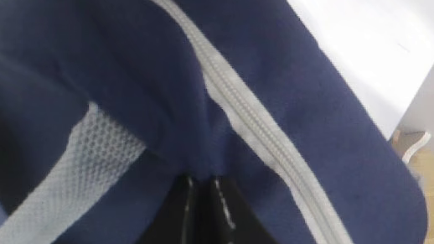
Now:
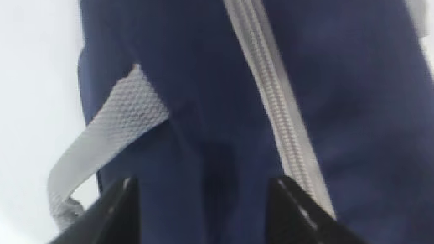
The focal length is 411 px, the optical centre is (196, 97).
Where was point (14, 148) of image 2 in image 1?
out of view
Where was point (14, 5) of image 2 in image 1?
out of view
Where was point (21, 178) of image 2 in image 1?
out of view
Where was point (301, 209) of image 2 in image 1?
on the gripper
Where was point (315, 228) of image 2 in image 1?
on the gripper
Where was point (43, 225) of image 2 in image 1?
out of view
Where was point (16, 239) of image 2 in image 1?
out of view
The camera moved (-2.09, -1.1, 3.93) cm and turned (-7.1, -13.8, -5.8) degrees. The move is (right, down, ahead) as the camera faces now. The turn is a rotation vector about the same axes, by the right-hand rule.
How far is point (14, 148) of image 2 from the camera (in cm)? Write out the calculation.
Match in image 1: out of view, so can't triangulate
Depth by eye ≈ 33.6 cm
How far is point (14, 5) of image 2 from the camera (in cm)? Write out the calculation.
Match in image 1: out of view, so can't triangulate
Depth by eye ≈ 34.2 cm
